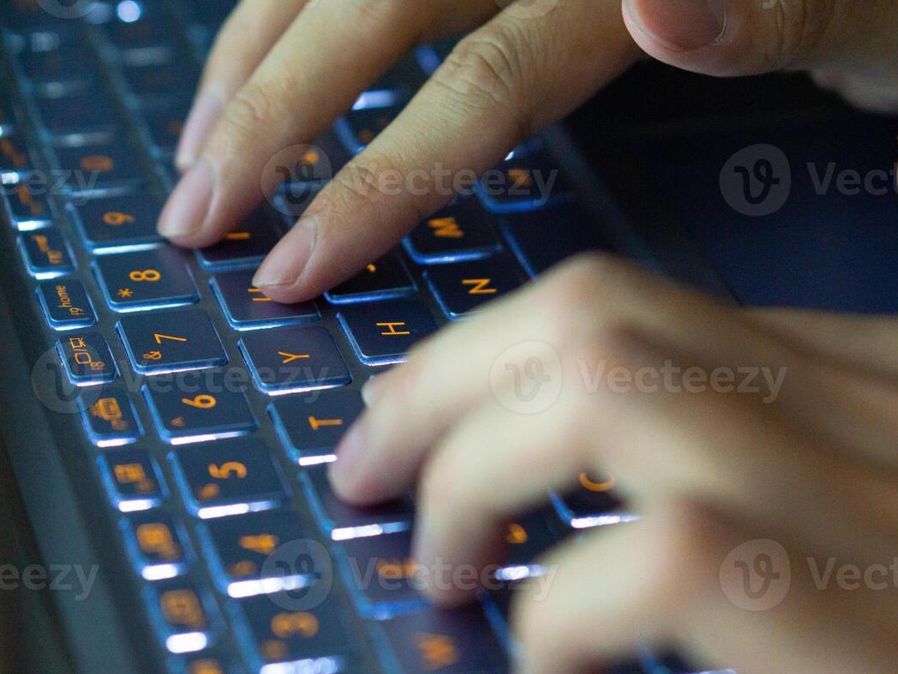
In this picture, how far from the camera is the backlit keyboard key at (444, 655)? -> roughly 0.256 m
